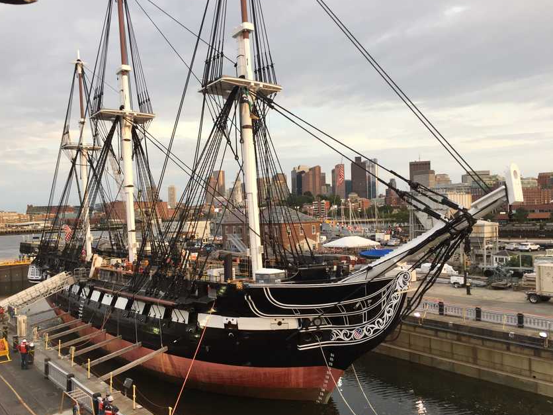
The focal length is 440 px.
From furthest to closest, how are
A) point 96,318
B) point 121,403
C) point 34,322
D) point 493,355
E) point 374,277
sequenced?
point 34,322, point 96,318, point 493,355, point 374,277, point 121,403

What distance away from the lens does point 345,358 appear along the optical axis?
15156 mm

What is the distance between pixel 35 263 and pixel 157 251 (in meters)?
20.5

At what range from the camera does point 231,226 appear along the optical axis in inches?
1914

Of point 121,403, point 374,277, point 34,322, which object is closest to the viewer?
point 121,403

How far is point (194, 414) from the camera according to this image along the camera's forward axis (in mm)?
15151

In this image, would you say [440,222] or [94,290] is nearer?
[440,222]

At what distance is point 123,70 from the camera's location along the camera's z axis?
26.9 m

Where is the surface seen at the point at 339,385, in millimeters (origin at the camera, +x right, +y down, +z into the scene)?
(2610, 7363, 18107)

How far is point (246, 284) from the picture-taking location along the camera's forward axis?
14.6 m

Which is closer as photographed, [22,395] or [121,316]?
[22,395]

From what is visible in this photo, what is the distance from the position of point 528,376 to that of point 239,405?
1074 centimetres

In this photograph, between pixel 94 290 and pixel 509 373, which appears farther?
pixel 94 290

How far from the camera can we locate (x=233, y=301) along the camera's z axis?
592 inches

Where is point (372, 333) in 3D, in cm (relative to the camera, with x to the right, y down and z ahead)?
(334, 438, 1522)

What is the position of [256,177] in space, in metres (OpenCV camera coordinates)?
(-0.80, -1.17, 17.24)

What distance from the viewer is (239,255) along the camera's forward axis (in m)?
22.9

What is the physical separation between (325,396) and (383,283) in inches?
179

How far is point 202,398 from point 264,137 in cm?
1071

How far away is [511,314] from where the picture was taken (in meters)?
18.5

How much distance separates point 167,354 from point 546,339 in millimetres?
14219

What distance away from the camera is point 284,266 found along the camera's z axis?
19300 mm

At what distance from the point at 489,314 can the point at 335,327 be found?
27.4 feet
